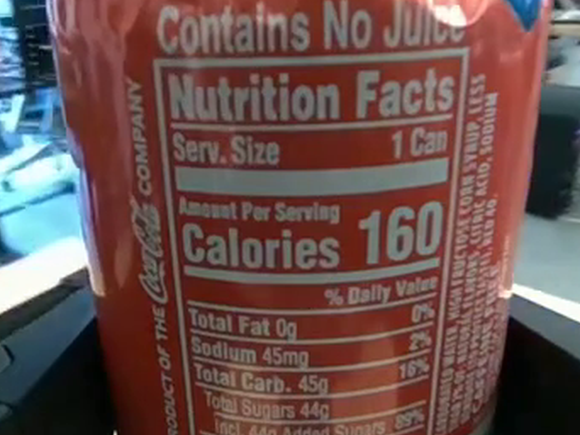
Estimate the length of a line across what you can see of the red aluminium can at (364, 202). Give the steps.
Real size ≈ 5.5 cm
Edge pixels: (82, 202), (523, 202)
Apparent size = 523 − 82 = 441 px
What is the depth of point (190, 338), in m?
0.065
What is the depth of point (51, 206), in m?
2.801
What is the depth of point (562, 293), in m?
1.951
